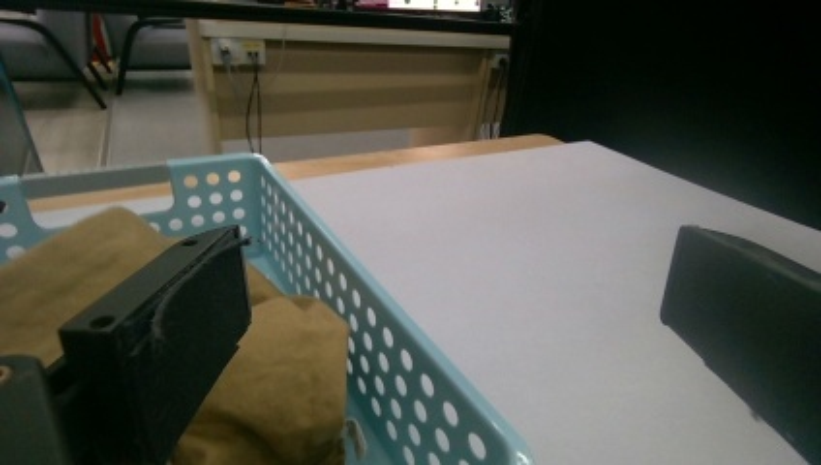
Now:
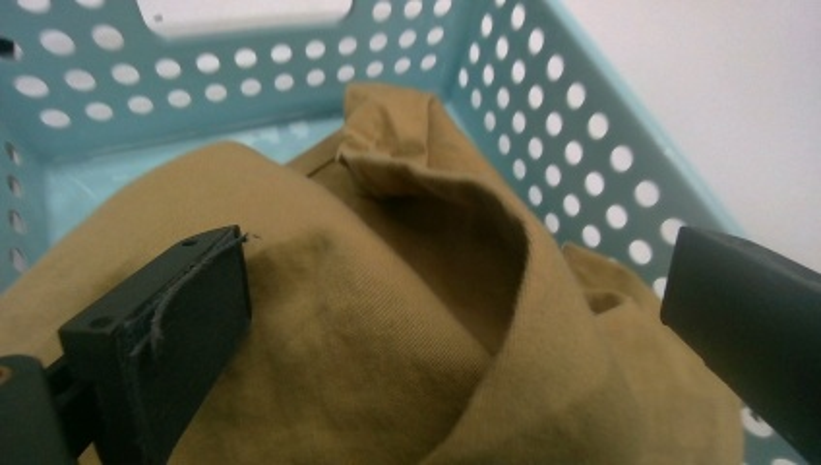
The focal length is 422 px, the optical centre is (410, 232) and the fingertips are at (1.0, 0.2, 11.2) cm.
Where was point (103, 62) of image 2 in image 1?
[2, 245]
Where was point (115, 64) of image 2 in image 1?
[10, 246]
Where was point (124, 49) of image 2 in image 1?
[17, 236]
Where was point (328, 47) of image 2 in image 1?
[162, 226]
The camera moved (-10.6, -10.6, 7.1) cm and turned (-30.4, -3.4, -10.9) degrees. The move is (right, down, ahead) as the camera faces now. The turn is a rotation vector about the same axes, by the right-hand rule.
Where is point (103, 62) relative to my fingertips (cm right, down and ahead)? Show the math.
Match in image 1: (2, 245)
Lens distortion: small
With the camera's turn undone = (2, 245) rotated by (30.4, 3.4, 10.9) degrees = (5, -83)
Disparity in y = -83 - 62 = -145 px
Pixels from centre = -83 - 232 = -315 px
Depth = (focal length * move down - pixels from centre * move ahead) / disparity = (422 * (-10.6) - (-315) * 7.1) / (-145) = (-4473.2 - (-2236.5)) / (-145) = -2236.7 / (-145) = 15.4 cm
Right of the camera = (x - centre x) * depth / focal length = (103 - 410) * 15.4 / 422 = -11.2 cm
Down from the camera = (y - centre y) * depth / focal length = (62 - 232) * 15.4 / 422 = -6.2 cm
From the fingertips = (right, down, depth) - fingertips = (-11.2, -6.2, 15.4) - (1.0, 0.2, 11.2) = (-12.2, -6.4, 4.2) cm
Would closing now pinch that exact spot? no
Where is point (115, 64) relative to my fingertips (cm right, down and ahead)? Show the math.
Match in image 1: (10, 246)
Lens distortion: small
With the camera's turn undone = (10, 246) rotated by (30.4, 3.4, 10.9) degrees = (14, -80)
Disparity in y = -80 - 64 = -144 px
Pixels from centre = -80 - 232 = -312 px
Depth = (focal length * move down - pixels from centre * move ahead) / disparity = (422 * (-10.6) - (-312) * 7.1) / (-144) = (-4473.2 - (-2215.2)) / (-144) = -2258 / (-144) = 15.7 cm
Right of the camera = (x - centre x) * depth / focal length = (115 - 410) * 15.7 / 422 = -11.0 cm
Down from the camera = (y - centre y) * depth / focal length = (64 - 232) * 15.7 / 422 = -6.3 cm
From the fingertips = (right, down, depth) - fingertips = (-11.0, -6.3, 15.7) - (1.0, 0.2, 11.2) = (-12.0, -6.5, 4.5) cm
Would closing now pinch that exact spot? no
